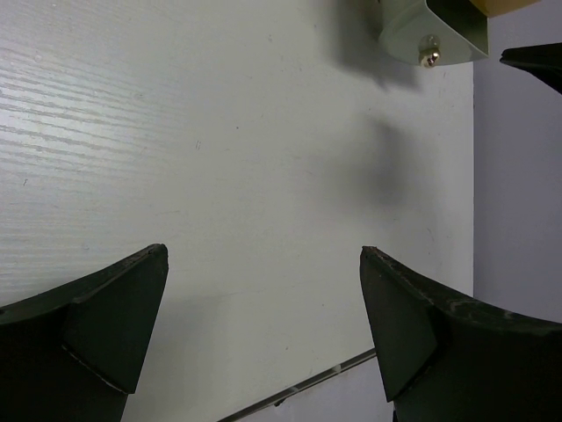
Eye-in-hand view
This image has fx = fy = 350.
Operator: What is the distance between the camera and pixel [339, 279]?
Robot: Estimated at 36.2cm.
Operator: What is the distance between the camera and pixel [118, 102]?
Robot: Estimated at 20.4cm.
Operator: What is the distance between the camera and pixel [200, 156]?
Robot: Estimated at 24.3cm.
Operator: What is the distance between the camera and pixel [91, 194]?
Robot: Estimated at 19.3cm.
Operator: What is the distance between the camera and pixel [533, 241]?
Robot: Estimated at 66.4cm.
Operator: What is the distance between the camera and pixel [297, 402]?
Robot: Estimated at 31.0cm.
